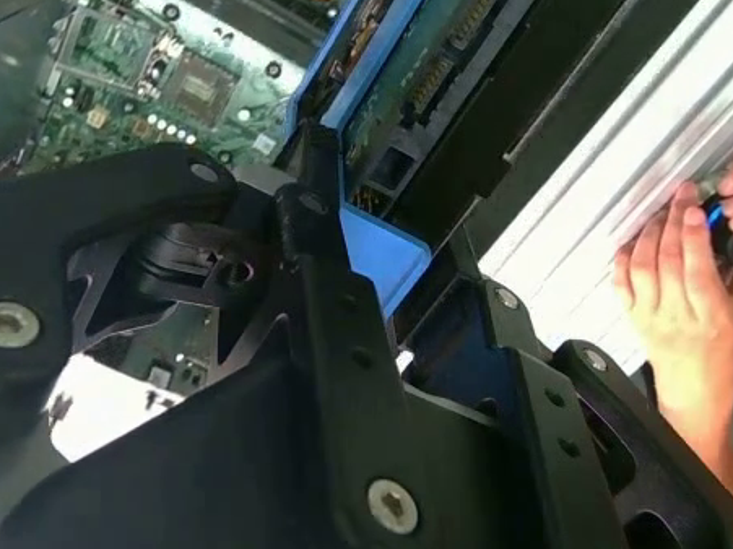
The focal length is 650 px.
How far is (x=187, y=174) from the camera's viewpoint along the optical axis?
0.104 metres

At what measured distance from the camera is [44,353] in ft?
0.212

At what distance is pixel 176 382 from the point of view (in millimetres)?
386

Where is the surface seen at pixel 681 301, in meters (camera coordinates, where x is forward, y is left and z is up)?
(0.495, -0.235, -0.019)

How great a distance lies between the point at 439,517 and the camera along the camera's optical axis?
6.7 centimetres

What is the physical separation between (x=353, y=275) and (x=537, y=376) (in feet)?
0.103

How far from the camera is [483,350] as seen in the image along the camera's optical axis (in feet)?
0.371

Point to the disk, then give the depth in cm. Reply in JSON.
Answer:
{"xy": [465, 18], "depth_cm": 11.7}

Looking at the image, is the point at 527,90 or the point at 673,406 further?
the point at 673,406

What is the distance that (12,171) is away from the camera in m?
0.435

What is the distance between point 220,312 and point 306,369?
0.116ft

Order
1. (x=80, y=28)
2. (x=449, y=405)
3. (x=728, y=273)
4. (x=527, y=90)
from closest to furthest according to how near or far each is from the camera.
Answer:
(x=449, y=405) < (x=527, y=90) < (x=80, y=28) < (x=728, y=273)

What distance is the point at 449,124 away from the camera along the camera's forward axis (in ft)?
0.413

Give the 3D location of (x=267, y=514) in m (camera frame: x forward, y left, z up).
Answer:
(0.066, 0.010, -0.024)

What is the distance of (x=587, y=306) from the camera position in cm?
56.6

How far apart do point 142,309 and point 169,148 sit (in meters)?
0.027

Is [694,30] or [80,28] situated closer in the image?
[80,28]

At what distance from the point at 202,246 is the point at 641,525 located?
82mm
